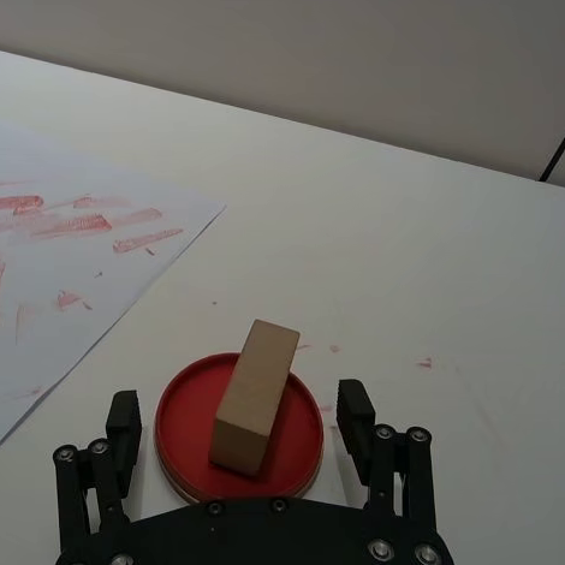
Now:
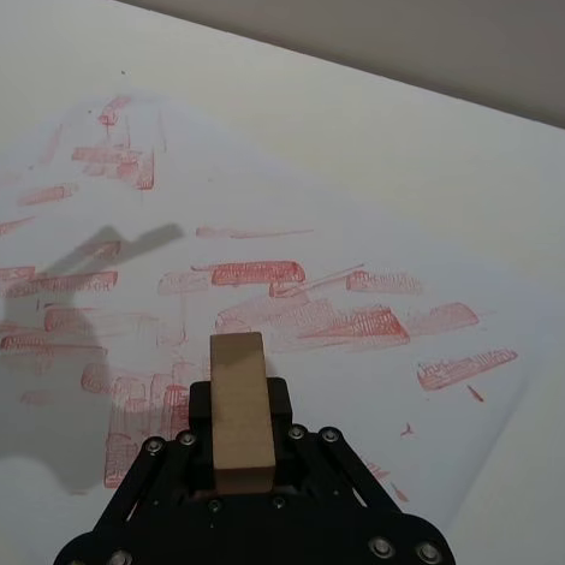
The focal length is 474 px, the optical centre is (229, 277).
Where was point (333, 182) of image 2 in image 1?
[66, 152]
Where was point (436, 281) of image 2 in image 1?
[126, 199]
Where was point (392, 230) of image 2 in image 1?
[102, 175]
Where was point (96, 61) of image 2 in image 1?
out of view
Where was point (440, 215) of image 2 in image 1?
[136, 167]
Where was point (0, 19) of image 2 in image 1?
out of view
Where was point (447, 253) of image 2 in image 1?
[136, 184]
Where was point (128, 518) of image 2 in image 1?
on the gripper
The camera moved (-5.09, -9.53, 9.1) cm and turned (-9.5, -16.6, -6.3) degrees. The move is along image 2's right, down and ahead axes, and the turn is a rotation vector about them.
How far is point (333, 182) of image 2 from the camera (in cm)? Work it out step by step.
In image 1: (66, 152)
Lens distortion: small
With the camera's turn undone = (66, 152) rotated by (9.5, 16.6, 6.3) degrees = (223, 62)
Disparity in y = 62 − 182 = -120 px
Pixels from centre = 62 − 277 = -215 px
Depth = (focal length × move down − pixels from centre × move ahead) ÷ disparity = (474 × (-9.53) − (-215) × 9.1) ÷ (-120) = (-4517.22 − (-1956.5)) ÷ (-120) = -2560.72 ÷ (-120) = 21.3 cm
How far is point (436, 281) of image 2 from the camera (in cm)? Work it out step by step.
In image 1: (126, 199)
Lens distortion: small
With the camera's turn undone = (126, 199) rotated by (9.5, 16.6, 6.3) degrees = (277, 113)
Disparity in y = 113 − 281 = -168 px
Pixels from centre = 113 − 277 = -164 px
Depth = (focal length × move down − pixels from centre × move ahead) ÷ disparity = (474 × (-9.53) − (-164) × 9.1) ÷ (-168) = (-4517.22 − (-1492.4)) ÷ (-168) = -3024.82 ÷ (-168) = 18.0 cm
